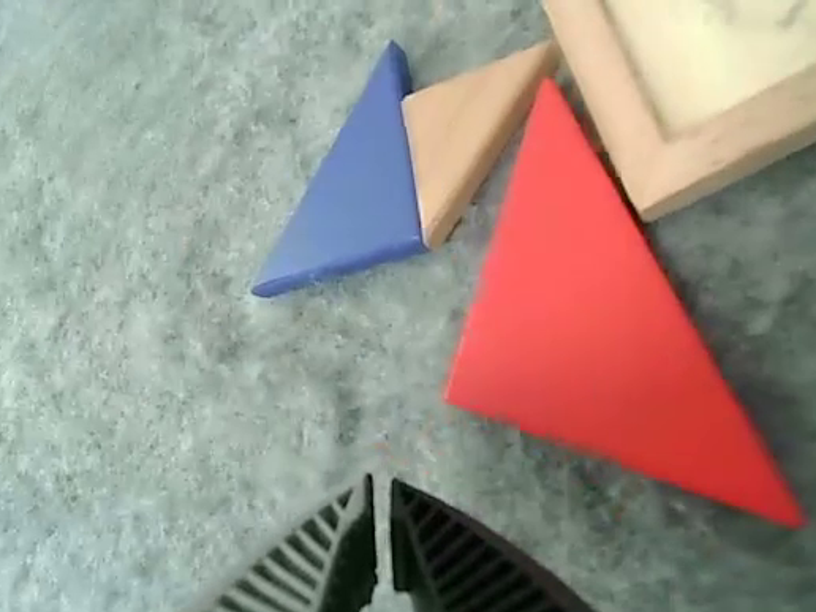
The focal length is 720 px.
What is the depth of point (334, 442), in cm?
14.4
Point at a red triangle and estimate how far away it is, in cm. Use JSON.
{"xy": [582, 351], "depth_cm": 12.0}
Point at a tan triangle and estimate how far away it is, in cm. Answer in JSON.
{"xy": [464, 119], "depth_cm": 13.2}
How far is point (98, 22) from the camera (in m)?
0.18
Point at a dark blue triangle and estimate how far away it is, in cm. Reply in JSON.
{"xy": [355, 222], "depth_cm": 13.9}
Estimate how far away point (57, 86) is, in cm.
18.6
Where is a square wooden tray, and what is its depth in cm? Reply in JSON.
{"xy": [702, 90], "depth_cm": 11.8}
